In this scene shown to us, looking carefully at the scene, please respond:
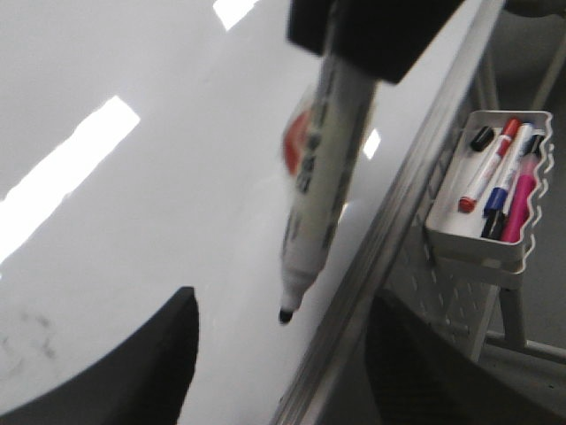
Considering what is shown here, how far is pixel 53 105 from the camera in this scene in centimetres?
22.7

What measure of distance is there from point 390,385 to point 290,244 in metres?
0.057

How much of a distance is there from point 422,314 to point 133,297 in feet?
1.122

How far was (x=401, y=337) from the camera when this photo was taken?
0.291 feet

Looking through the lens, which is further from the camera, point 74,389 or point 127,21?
point 127,21

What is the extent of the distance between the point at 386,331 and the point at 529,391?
3.497 feet

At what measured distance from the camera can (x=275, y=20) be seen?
1.025 ft

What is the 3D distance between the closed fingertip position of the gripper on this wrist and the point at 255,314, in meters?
0.098

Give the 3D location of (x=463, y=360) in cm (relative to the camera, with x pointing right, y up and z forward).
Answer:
(3.3, -3.1, 8.2)

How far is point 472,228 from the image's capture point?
43.9 cm

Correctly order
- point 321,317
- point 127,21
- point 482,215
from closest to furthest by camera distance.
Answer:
point 321,317 → point 127,21 → point 482,215

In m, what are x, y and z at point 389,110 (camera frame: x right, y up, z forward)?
(0.074, 0.059, 0.306)

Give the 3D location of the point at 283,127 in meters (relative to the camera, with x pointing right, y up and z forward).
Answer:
(0.000, 0.041, 0.268)

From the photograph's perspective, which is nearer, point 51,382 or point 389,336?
point 389,336

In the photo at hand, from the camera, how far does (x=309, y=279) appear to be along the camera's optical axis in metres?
0.147

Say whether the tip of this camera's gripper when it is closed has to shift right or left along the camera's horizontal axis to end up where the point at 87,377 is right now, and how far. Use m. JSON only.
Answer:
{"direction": "left", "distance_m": 0.032}

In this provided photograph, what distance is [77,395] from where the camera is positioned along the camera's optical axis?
6.7 centimetres

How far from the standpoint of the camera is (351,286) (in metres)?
0.229

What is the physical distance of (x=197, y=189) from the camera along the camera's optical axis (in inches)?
9.08

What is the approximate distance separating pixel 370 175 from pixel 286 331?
0.111 metres

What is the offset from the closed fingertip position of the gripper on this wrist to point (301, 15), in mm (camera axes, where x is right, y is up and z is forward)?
(5, 82, 3)

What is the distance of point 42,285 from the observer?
189 mm

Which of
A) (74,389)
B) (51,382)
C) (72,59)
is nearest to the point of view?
(74,389)

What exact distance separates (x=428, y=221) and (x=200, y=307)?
0.303m

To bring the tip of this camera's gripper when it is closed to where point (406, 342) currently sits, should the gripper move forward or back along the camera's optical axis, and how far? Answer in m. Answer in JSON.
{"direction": "back", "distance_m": 0.030}

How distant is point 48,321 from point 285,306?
104mm

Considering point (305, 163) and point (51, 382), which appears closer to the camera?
point (305, 163)
